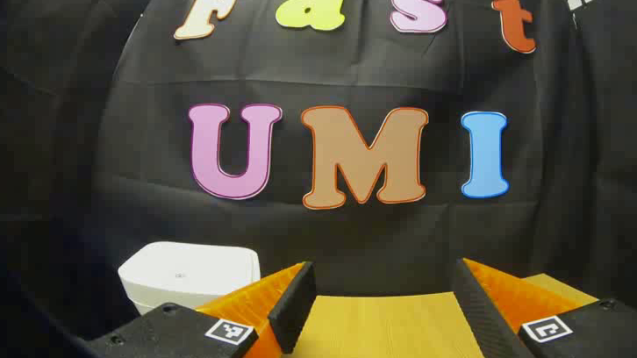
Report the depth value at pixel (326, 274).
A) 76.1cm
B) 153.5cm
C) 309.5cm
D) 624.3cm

A

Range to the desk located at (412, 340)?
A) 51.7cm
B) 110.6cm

A

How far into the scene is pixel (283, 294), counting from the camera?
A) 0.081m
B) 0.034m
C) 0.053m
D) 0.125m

D

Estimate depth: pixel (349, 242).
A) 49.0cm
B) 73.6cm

B

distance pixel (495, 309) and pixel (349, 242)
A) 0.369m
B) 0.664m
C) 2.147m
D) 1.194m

B

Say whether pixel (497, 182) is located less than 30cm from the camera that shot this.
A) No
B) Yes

A

